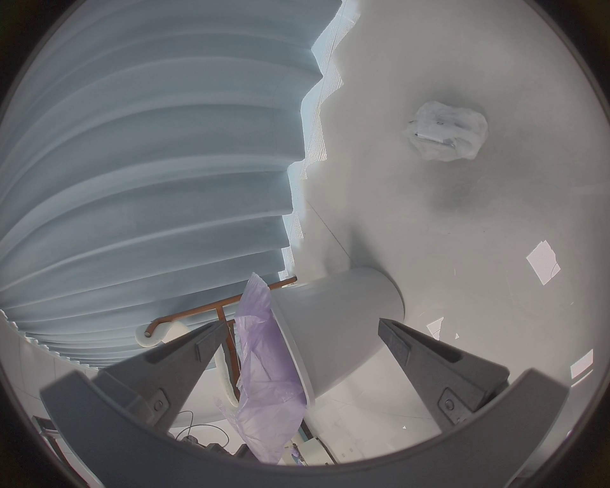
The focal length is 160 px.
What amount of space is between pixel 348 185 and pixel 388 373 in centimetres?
49.4

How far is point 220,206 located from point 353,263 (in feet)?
1.364

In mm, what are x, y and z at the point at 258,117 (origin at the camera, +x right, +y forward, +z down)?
(-117, 350, -326)

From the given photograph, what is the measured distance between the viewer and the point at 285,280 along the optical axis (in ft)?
2.580

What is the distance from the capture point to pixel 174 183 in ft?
1.284

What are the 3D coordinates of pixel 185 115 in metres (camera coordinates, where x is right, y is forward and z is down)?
(-0.275, 0.268, -0.299)

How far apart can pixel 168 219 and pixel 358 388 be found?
2.818ft

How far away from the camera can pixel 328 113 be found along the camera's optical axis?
0.349 metres

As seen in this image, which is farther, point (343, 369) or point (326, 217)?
point (326, 217)

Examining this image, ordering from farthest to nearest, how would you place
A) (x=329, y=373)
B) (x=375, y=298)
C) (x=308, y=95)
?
(x=308, y=95) → (x=375, y=298) → (x=329, y=373)

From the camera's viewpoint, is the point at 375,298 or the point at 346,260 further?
the point at 346,260

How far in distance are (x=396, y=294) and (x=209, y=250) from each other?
1.961 feet

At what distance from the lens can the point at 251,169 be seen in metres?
0.483

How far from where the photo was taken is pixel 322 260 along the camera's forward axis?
21.45 inches

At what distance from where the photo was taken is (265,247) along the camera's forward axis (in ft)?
2.112

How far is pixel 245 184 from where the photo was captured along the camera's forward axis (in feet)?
1.599

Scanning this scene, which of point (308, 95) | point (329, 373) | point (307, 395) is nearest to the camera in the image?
point (307, 395)

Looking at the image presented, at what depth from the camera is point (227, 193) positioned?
466 millimetres

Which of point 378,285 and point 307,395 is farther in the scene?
point 378,285

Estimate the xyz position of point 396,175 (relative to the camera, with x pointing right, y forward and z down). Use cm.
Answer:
(16.0, 24.9, -12.0)

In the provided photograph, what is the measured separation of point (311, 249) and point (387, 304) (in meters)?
0.371

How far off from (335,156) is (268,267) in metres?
0.591

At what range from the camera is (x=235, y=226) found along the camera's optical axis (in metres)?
0.601
